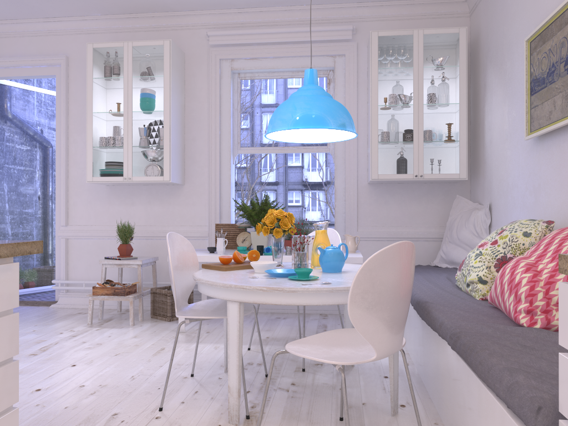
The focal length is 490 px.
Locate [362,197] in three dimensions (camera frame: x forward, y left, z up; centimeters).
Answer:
(468, -75, 15)

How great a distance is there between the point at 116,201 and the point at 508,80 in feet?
12.1

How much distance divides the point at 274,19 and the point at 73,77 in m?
2.14

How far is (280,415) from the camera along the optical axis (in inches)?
90.3

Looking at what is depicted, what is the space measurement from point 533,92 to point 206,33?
307 centimetres

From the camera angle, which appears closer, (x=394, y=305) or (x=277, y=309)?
(x=394, y=305)

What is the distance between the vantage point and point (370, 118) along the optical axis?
430cm

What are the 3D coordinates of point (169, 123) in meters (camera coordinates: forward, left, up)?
(4.50, 1.05, 0.82)

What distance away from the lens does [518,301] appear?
6.52ft

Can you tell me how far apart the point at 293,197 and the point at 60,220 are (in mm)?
3928

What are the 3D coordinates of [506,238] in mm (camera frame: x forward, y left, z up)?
(2648, -1199, -136)

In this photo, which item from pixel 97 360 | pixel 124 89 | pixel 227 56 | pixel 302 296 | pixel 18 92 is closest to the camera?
pixel 302 296

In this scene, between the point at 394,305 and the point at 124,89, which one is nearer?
the point at 394,305

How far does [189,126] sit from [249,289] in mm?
3124

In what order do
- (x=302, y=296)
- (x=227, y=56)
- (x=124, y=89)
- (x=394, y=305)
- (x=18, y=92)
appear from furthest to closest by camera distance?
(x=18, y=92) > (x=227, y=56) > (x=124, y=89) > (x=302, y=296) > (x=394, y=305)

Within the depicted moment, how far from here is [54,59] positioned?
16.5 ft

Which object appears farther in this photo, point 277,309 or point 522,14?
point 277,309

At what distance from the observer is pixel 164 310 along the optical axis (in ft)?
14.3

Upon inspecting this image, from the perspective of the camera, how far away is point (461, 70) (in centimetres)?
420

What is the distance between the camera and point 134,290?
4279 millimetres

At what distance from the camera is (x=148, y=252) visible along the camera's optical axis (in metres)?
4.93

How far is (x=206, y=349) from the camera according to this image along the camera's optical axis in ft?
11.2

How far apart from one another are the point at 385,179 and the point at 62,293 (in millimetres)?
3416
